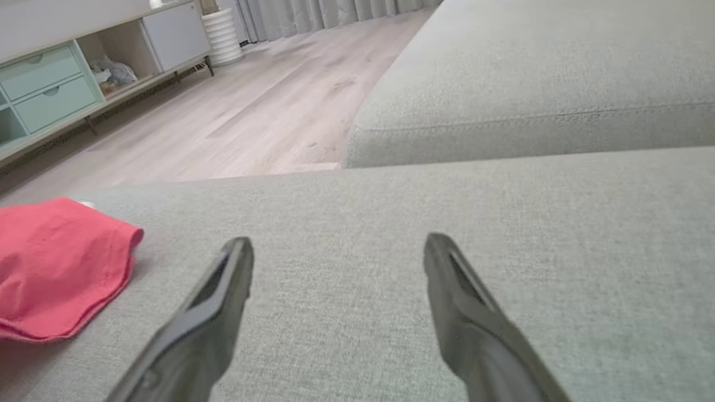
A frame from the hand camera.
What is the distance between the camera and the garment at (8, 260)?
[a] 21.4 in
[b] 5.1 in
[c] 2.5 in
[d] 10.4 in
[d]
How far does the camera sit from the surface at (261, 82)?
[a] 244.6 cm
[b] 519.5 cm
[a]
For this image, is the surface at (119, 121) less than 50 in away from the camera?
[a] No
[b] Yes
[a]
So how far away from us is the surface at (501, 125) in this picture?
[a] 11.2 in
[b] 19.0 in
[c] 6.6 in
[b]
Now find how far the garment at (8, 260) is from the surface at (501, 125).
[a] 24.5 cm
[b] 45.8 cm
[b]
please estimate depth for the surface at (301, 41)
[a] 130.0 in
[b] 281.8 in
[a]
